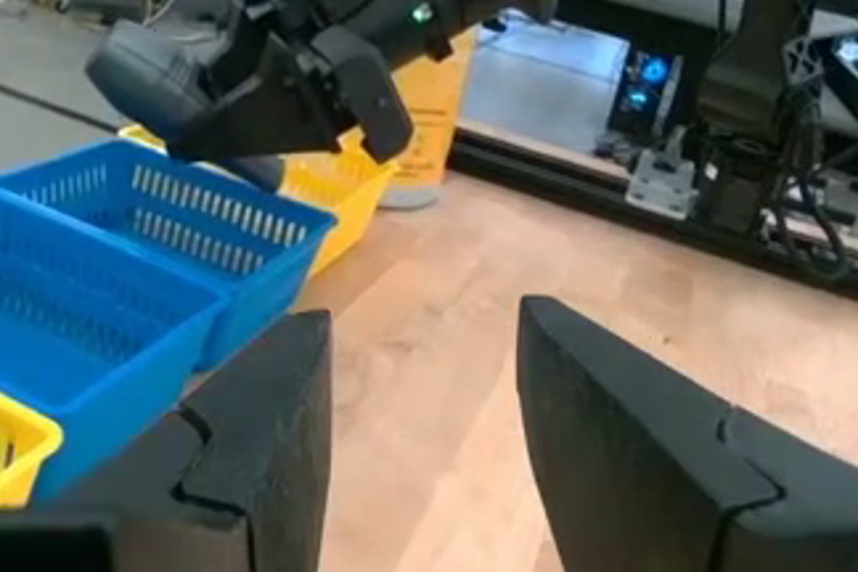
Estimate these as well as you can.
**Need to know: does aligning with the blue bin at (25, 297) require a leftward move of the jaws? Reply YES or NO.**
YES

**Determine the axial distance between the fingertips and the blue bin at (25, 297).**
about 279 mm

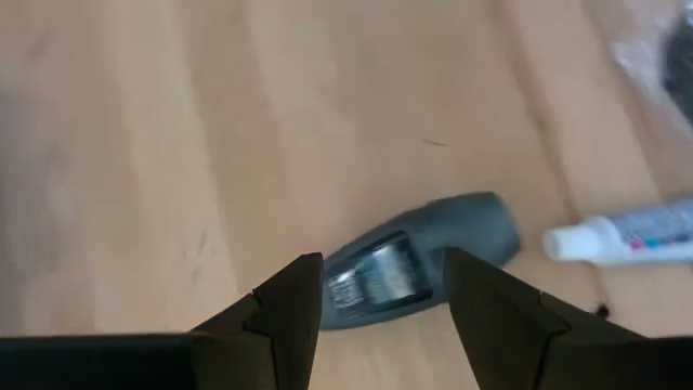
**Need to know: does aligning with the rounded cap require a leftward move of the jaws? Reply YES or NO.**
NO

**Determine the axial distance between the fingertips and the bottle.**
about 51 mm

